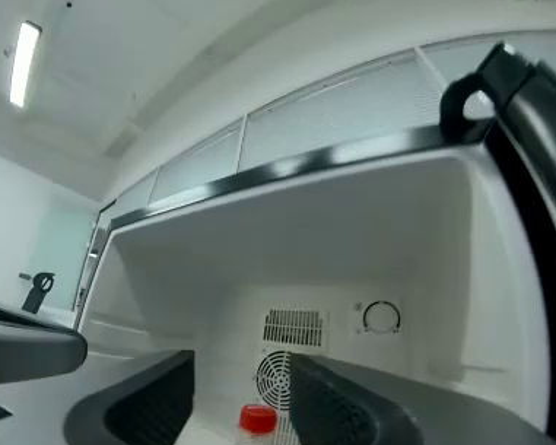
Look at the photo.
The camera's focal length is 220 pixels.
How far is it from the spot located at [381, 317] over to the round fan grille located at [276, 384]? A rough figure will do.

171 mm

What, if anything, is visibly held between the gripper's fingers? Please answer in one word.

Bottle

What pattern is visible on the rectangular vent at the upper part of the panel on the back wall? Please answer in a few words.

Rows of narrow vertical slots

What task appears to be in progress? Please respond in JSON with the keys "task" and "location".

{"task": "reaching into an open compartment, possibly to place or retrieve an item", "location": "white-lined, refrigerator-like interior"}

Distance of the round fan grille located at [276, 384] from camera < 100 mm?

No

